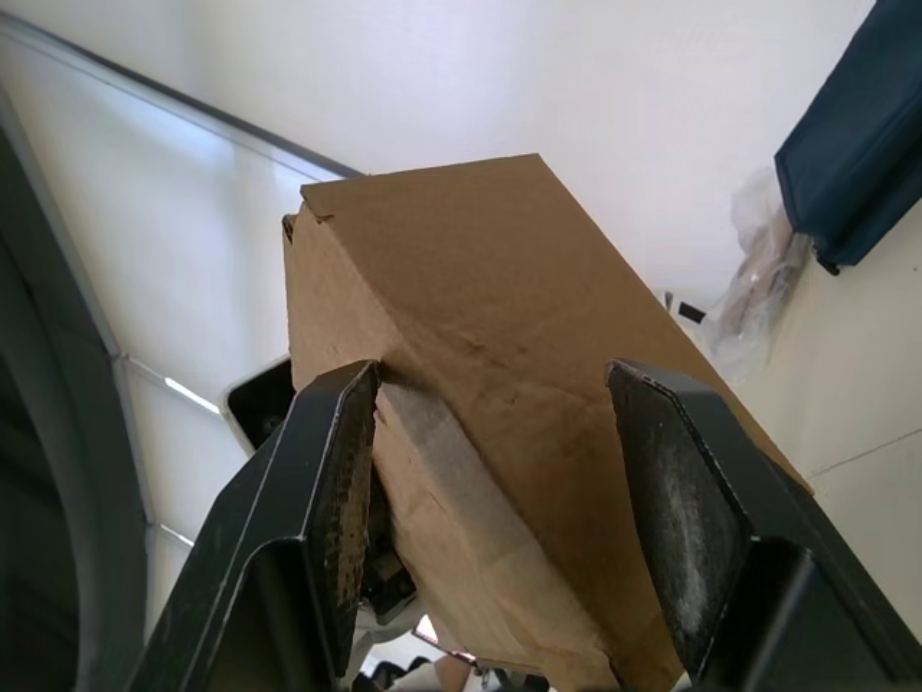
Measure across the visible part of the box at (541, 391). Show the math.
Physical size: about 8.3 cm
Opposite edges: (392, 514), (656, 299)
Size in pixels = sqrt((656 - 392)^2 + (514 - 299)^2) = 340 px
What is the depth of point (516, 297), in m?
0.12
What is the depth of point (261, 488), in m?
0.07
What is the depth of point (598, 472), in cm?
9.8
